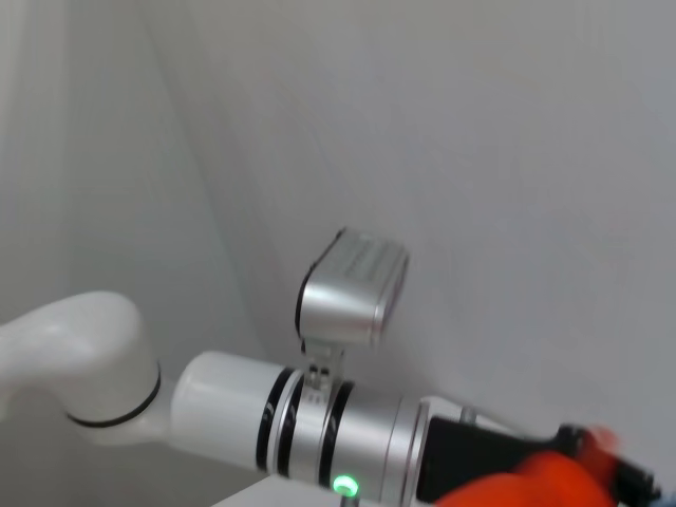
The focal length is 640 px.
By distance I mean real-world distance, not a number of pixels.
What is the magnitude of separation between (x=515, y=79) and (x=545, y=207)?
0.371ft

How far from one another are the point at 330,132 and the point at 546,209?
0.34 meters

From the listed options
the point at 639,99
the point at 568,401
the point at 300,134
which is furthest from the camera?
the point at 300,134

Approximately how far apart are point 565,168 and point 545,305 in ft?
0.48

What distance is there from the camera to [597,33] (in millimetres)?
454

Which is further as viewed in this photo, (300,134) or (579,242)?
(300,134)

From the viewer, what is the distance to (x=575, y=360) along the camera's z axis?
0.61 m

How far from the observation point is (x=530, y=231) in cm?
59.1

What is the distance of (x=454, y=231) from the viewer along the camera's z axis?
685 mm

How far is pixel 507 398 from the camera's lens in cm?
72.5

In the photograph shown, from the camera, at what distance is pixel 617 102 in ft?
1.52

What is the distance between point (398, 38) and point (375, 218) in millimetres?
238

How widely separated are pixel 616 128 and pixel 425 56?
8.38 inches

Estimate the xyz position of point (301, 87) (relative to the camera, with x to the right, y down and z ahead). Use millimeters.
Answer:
(-56, -217, 828)

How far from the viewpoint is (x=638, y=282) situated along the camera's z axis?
51.1cm

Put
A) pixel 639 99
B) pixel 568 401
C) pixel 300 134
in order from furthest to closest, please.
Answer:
pixel 300 134, pixel 568 401, pixel 639 99

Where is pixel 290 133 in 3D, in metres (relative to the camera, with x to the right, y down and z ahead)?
(-0.076, -0.171, 0.901)

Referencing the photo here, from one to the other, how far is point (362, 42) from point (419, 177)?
157mm

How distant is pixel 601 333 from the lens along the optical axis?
1.858ft

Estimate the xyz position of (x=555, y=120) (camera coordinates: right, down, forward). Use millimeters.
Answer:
(168, -108, 517)

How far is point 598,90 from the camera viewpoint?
1.547 ft

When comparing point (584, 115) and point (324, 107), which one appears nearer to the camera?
point (584, 115)
